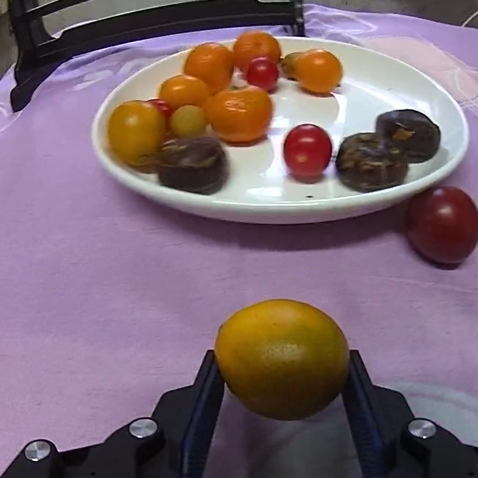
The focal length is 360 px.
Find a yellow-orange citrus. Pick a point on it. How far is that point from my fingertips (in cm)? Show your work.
Where the fingertips would meet: pixel (280, 366), depth ~ 13.1 cm
Yellow-orange citrus: pixel (282, 358), depth ~ 9.6 cm
Forward = object depth - fingertip depth = 9.6 - 13.1 = -3.5 cm
Right of the fingertips ~ 0.1 cm
Down from the fingertips ~ -1.1 cm
Straight-line distance = sqrt(forward**2 + right**2 + down**2) = sqrt((-3.5)**2 + 0.1**2 + (-1.1)**2) = 3.7 cm
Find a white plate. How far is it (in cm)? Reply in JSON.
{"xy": [433, 180], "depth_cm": 15.8}
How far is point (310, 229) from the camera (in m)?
0.186
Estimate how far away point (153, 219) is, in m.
0.192
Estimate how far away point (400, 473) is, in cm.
6.7
